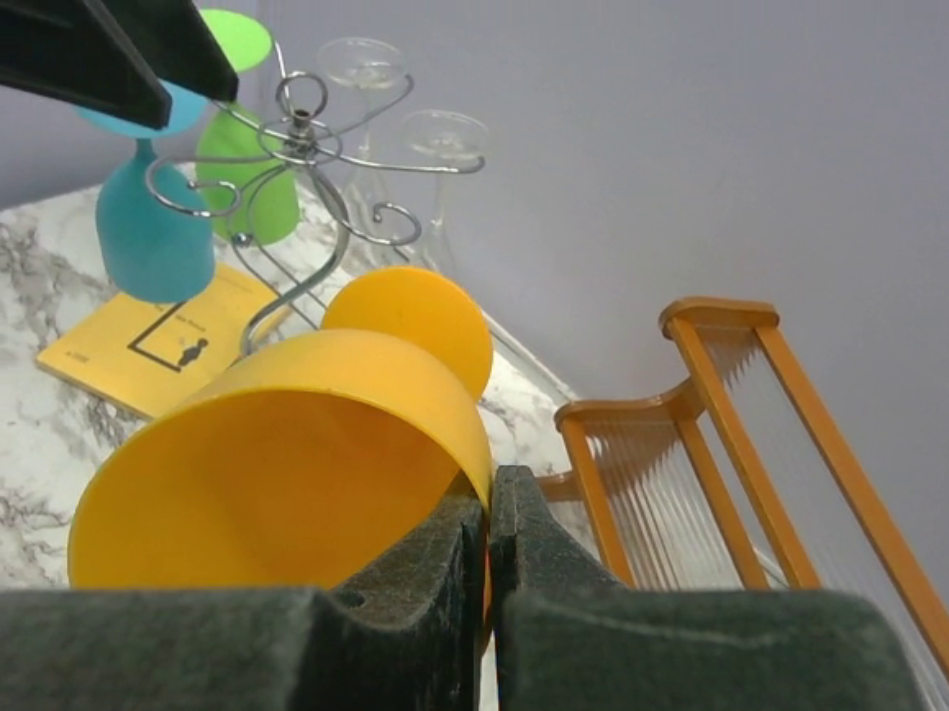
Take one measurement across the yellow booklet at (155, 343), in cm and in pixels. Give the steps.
True span ≈ 21.4 cm
Edges: (92, 391), (246, 275)
Span in pixels = √((246 - 92)² + (391 - 275)²) = 193 px
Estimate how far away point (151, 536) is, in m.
0.139
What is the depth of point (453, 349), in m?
0.276
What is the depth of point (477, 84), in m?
0.712
